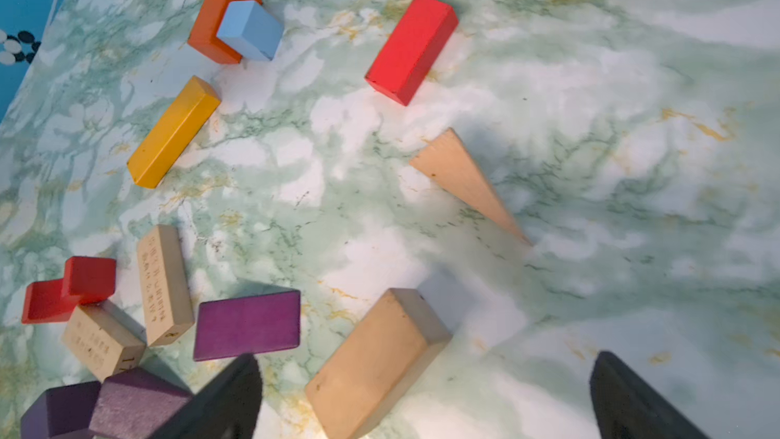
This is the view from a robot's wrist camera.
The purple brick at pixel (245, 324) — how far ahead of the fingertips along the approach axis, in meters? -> The purple brick at pixel (245, 324): 0.077 m.
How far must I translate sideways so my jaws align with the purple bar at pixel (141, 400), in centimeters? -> Something like 16.8 cm left.
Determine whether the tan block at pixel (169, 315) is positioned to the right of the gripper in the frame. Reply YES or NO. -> NO.
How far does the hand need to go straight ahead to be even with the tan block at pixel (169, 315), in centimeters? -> Roughly 9.7 cm ahead of the tips.
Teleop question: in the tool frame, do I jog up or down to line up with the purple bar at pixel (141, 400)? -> The gripper should go down.
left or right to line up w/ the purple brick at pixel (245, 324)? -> It's left for the purple brick at pixel (245, 324).
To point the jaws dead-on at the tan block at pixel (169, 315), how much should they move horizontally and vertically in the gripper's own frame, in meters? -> You'd move 0.159 m left and 0.088 m down.
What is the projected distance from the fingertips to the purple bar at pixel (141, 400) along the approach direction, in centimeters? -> Approx. 6.8 cm.
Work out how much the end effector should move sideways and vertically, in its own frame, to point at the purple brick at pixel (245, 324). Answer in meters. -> Move 0.097 m left and 0.071 m down.
